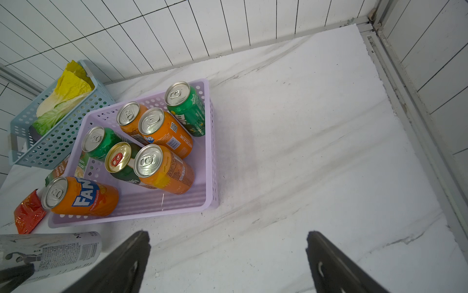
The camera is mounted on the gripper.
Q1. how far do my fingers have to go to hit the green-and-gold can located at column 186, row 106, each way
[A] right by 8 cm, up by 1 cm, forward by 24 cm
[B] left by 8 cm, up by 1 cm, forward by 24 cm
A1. B

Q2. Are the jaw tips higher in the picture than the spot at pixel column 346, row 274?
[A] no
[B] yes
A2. B

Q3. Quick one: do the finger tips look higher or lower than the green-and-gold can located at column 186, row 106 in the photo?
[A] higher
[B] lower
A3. B

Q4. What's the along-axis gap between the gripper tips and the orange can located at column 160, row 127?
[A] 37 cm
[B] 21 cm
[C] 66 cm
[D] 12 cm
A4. B

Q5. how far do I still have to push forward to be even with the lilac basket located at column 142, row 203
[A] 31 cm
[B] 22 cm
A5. B

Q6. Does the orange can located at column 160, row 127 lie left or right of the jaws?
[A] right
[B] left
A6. B

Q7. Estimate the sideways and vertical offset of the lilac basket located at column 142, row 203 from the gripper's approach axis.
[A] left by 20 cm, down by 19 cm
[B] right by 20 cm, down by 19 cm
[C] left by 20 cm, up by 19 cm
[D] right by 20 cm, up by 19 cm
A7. A

